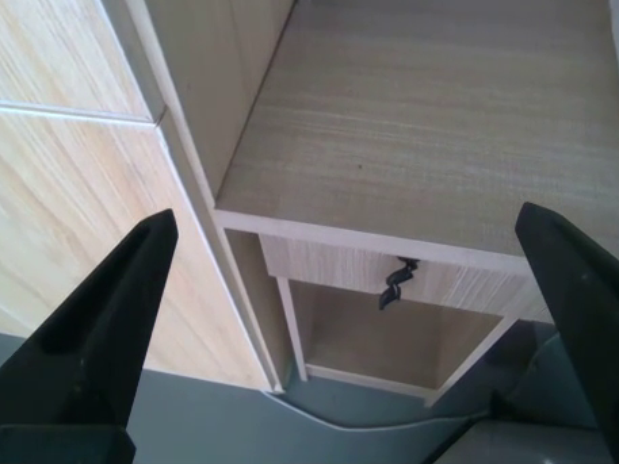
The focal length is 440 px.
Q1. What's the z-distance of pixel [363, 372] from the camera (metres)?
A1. 0.860

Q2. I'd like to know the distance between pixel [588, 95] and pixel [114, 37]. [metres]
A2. 0.432

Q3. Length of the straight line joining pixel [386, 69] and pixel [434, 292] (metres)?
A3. 0.236

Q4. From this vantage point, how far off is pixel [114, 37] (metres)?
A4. 0.228

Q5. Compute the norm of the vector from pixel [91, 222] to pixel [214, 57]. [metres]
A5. 0.191

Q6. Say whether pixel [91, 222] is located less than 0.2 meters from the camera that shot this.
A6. No.

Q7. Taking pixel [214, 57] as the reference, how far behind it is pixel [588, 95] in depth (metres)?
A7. 0.112

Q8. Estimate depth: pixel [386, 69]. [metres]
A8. 0.464

